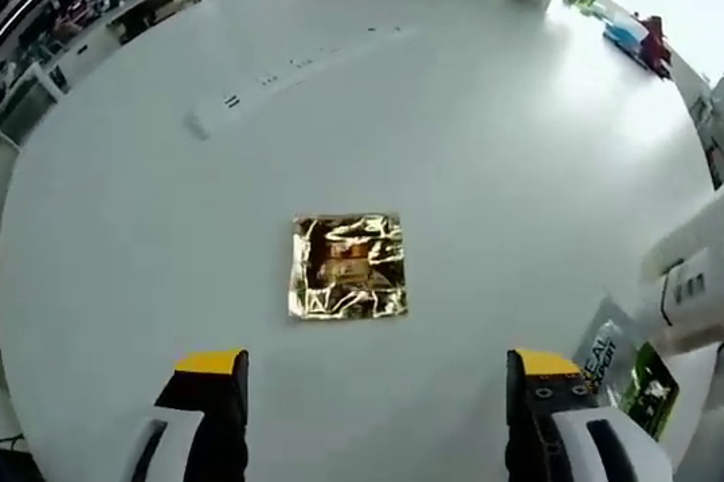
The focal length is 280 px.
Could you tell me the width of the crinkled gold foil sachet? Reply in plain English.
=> Just about 6.4 centimeters.
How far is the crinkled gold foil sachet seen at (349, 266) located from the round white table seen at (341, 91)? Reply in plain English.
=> The distance is about 15.8 centimeters.
